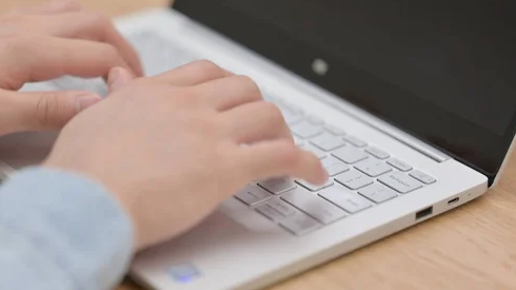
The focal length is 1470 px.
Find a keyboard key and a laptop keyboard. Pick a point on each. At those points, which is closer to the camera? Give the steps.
Keyboard key: at (314, 206), depth ≈ 84.9 cm
Laptop keyboard: at (318, 137), depth ≈ 93.9 cm
Depths: 84.9 < 93.9
Closer to the camera: keyboard key
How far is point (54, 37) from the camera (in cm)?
93.9
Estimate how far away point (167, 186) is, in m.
0.782
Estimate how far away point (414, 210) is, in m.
0.855
